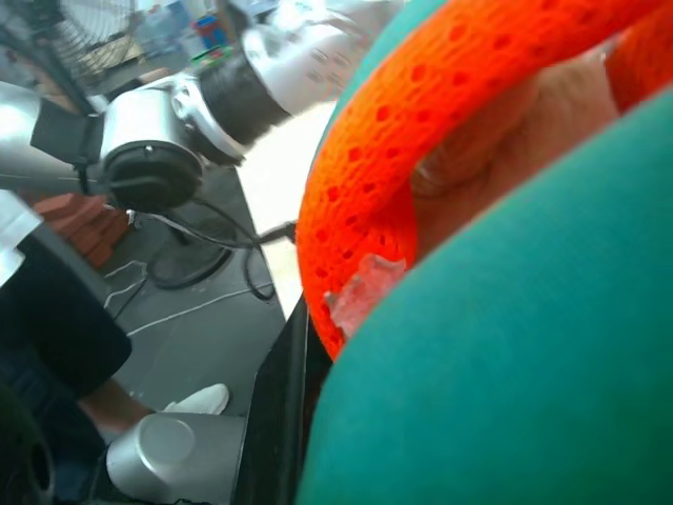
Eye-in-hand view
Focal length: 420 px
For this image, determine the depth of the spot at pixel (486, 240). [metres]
0.05 metres
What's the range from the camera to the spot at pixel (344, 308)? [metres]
0.06 metres
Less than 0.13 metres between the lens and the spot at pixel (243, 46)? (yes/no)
No
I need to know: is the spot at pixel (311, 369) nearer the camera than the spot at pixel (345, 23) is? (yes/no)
Yes
